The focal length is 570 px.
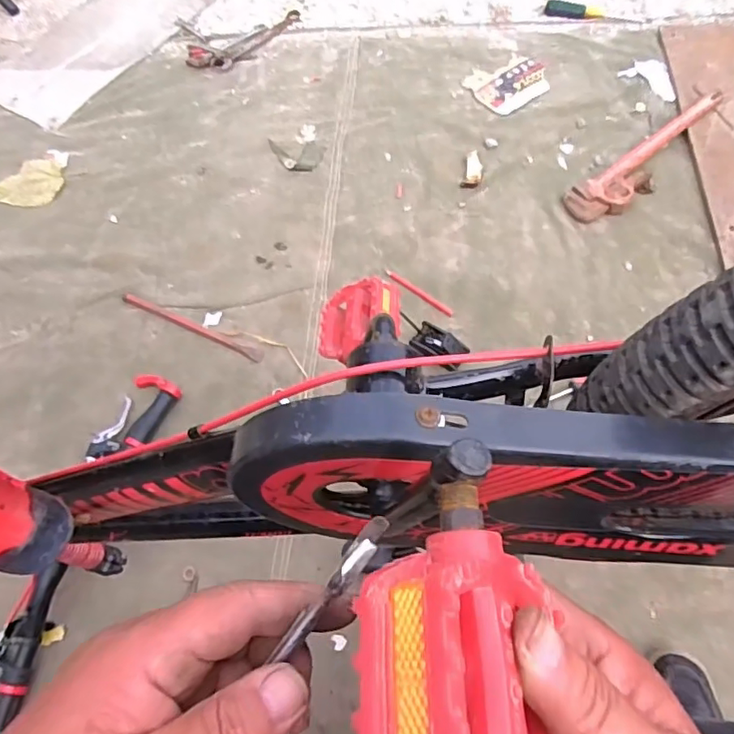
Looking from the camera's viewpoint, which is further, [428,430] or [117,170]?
[117,170]

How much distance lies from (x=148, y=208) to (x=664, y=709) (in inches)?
43.16

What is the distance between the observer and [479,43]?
3.990 feet

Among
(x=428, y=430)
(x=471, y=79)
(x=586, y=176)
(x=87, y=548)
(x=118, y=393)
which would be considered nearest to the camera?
(x=428, y=430)

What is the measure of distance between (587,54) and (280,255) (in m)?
0.765

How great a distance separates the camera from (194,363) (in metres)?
0.941

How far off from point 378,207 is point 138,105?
57.7 centimetres

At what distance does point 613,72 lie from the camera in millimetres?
1141

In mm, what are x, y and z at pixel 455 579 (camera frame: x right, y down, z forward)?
(23, 56, 153)

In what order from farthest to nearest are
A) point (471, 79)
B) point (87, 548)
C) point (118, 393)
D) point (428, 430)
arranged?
point (471, 79) > point (118, 393) > point (87, 548) > point (428, 430)

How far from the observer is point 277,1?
1.311 m

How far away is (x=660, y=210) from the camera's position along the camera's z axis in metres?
1.008

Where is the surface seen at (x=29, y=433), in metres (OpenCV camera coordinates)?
(-0.535, 0.105, 0.913)

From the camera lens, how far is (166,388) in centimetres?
90.7

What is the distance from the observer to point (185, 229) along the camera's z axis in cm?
104.9

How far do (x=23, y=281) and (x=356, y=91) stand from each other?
738 mm

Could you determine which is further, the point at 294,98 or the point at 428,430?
the point at 294,98

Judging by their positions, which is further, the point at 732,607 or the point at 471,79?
the point at 471,79

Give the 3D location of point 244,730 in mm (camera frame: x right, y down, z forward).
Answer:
(-39, 116, 185)

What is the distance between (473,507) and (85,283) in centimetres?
100.5

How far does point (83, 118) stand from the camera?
3.871 ft

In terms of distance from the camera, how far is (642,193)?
3.338 feet

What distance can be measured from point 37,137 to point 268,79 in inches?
18.91
